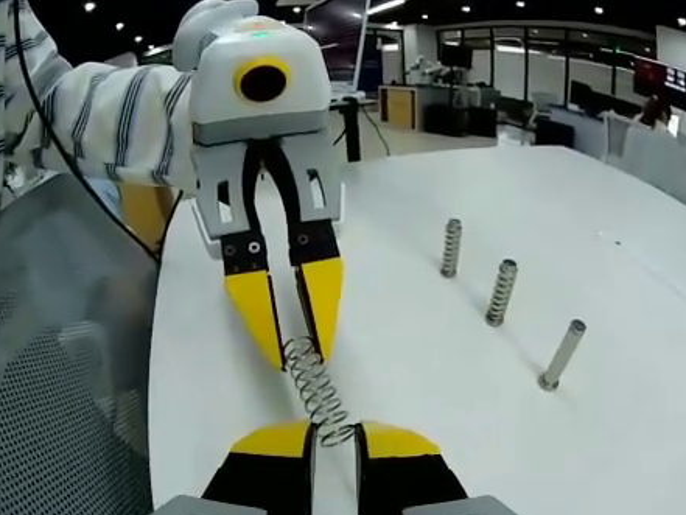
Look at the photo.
Operator: i need the depth for the bare pin at (563, 352)
Answer in inches. Answer in a sentence.
Robot: It's about 6.9 inches away.
Operator: Estimate the distance from the camera to the spot at (109, 489). Answer in inches. Tell me briefly.
Robot: Close to 5.3 inches.
Operator: Depth of the spot at (294, 19) minus depth of the spot at (304, 280) (inches)? Answer in a sentence.
Robot: It's 187.2 inches farther away.
Operator: How far is it from the bare pin at (563, 352) over to the spot at (75, 192) (inches)? Answer in a sentence.
Robot: It comes to 18.8 inches.
